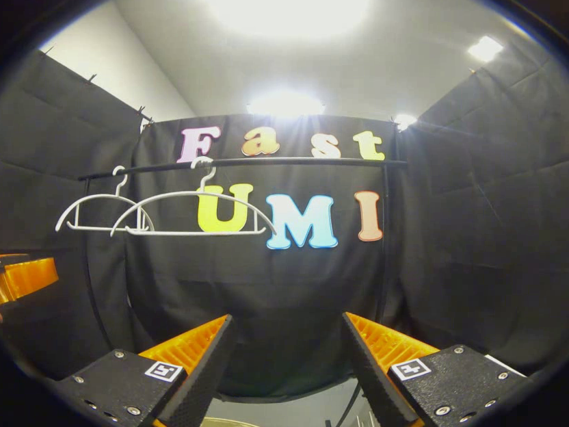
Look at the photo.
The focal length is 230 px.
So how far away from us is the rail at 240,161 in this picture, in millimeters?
About 458mm.
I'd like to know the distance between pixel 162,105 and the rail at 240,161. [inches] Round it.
About 111in.
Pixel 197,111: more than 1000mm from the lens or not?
Yes.
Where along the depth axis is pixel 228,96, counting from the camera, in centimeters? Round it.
About 260cm.
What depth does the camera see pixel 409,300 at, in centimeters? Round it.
About 87cm.
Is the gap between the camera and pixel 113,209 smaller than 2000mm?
Yes.
